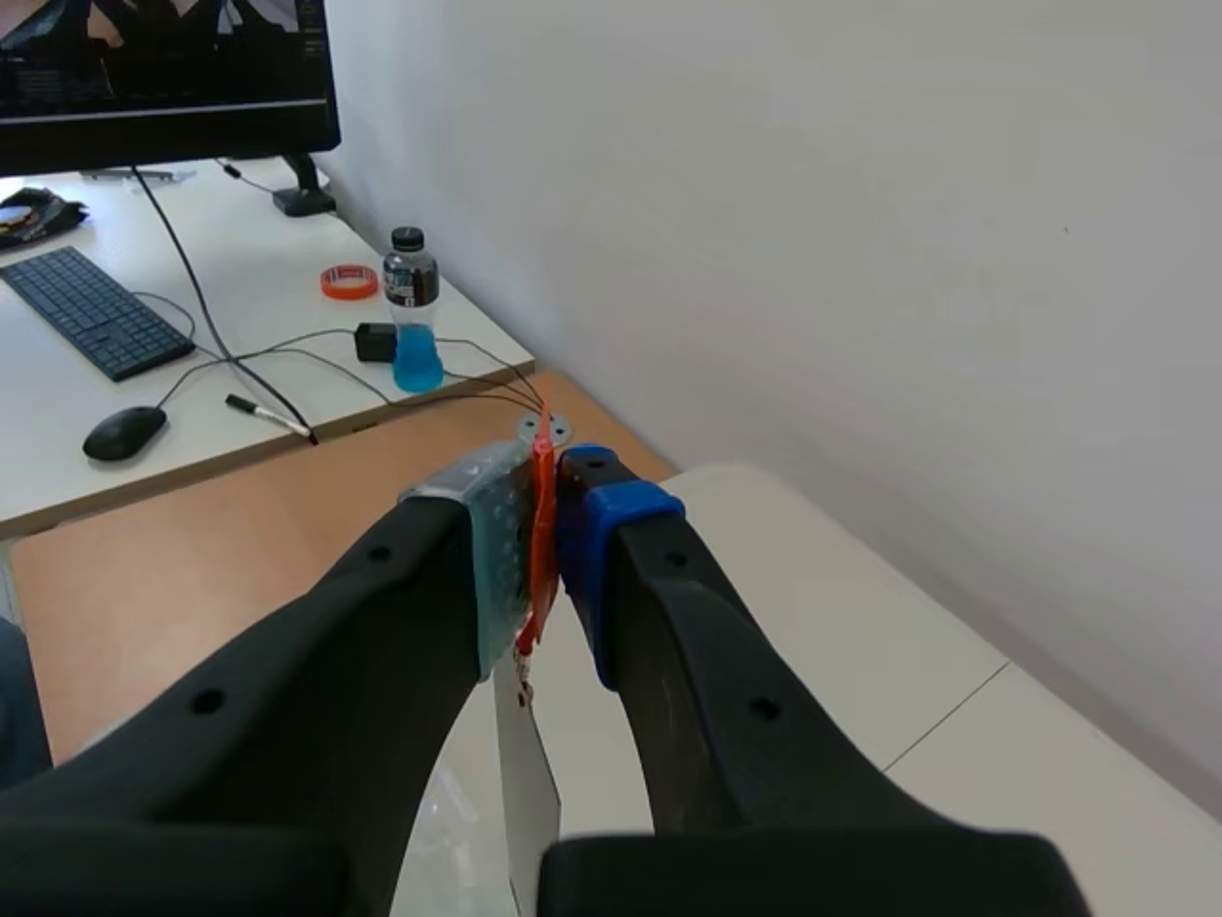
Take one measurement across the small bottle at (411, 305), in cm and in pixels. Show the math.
Real size: about 23.2 cm
Edge pixels: (409, 227), (415, 392)
Size in the image = sqrt((415 - 409)^2 + (392 - 227)^2) = 165 px
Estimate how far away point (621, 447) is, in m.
1.018
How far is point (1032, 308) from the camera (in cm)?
55.2
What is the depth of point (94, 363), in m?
1.017
